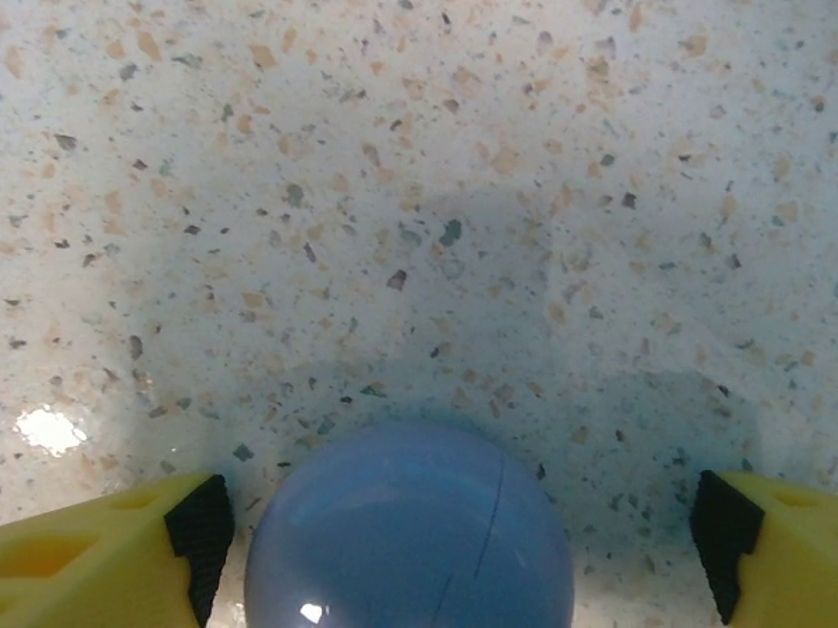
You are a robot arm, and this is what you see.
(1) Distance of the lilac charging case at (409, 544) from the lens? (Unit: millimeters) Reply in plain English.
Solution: Somewhere near 76 mm.
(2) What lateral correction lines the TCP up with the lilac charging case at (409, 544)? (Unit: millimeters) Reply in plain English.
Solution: Best guess: 7 mm left.
